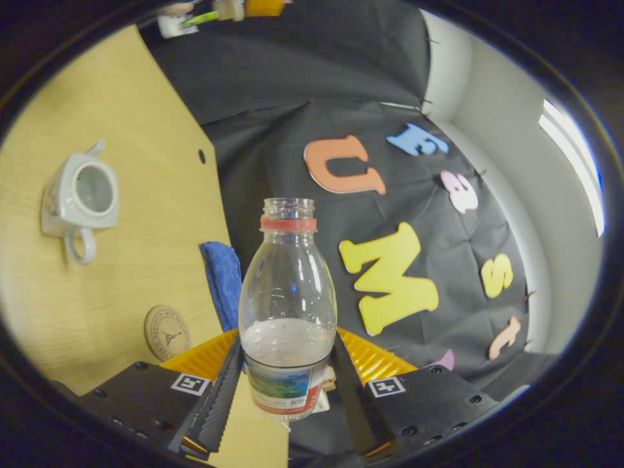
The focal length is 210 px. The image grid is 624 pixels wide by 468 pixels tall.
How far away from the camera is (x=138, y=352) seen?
125 millimetres

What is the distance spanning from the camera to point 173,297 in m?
0.24

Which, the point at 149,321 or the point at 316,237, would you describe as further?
the point at 316,237

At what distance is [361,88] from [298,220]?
141.4 centimetres

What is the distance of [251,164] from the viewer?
0.80 meters

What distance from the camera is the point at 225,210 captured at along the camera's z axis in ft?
2.35

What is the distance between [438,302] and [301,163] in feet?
2.70

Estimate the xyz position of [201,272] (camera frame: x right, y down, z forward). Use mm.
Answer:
(-220, 88, 372)

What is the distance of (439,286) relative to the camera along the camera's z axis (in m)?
0.67

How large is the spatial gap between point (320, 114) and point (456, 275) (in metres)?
1.12

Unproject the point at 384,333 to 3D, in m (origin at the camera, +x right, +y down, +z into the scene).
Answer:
(0.246, 0.364, 0.584)

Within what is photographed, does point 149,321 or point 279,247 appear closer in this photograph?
point 279,247

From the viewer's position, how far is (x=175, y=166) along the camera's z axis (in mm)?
410

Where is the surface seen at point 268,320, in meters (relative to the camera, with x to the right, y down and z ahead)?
(-0.021, 0.049, 0.094)

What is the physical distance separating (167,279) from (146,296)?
62 millimetres

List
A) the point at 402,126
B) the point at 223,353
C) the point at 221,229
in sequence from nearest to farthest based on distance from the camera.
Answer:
1. the point at 223,353
2. the point at 221,229
3. the point at 402,126

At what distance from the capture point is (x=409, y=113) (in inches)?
47.09

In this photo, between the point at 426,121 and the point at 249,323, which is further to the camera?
the point at 426,121

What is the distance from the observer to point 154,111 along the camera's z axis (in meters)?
0.35

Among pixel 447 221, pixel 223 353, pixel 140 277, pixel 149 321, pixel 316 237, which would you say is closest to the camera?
pixel 223 353

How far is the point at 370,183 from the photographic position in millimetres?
824

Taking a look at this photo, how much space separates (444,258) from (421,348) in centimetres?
40.2

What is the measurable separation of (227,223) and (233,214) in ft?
0.15
